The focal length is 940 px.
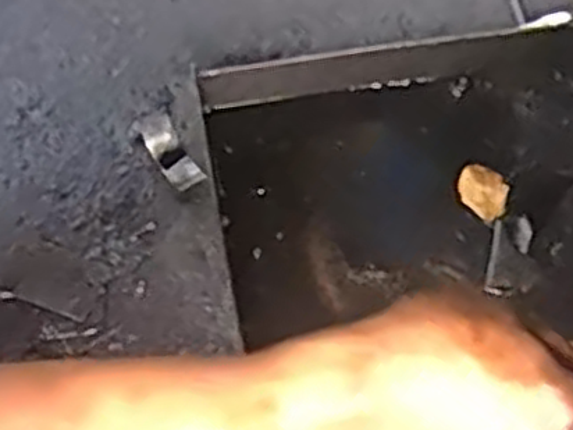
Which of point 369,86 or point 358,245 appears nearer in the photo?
point 358,245

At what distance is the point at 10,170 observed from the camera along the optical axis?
2.553 ft

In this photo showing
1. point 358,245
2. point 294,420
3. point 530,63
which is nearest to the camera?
point 294,420

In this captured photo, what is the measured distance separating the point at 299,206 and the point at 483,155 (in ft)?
0.556

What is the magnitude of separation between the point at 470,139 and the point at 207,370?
0.528 metres

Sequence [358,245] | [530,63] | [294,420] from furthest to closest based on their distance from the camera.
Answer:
[530,63] > [358,245] > [294,420]

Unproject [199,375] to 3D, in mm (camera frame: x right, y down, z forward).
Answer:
(-30, 56, 328)

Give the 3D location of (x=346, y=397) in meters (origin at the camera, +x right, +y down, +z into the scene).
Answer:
(0.021, 0.065, 0.334)

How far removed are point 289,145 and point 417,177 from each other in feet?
0.361

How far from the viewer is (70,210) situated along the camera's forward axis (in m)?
0.757

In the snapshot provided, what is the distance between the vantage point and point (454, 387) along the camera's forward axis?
350mm

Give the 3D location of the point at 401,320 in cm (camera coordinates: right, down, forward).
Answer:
(4.3, 3.9, 35.2)

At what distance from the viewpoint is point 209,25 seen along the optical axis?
0.877 metres

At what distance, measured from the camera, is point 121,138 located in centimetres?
79.6

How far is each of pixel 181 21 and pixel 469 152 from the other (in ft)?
0.961

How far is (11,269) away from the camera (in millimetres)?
726

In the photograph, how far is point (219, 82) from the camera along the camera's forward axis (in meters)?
0.794

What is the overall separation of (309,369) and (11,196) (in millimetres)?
496

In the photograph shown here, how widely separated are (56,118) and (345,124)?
249mm

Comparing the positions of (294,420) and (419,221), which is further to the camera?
(419,221)

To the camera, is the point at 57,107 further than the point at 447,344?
Yes

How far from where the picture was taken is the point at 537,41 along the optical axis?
0.816m

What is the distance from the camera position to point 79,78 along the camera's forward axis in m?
0.835
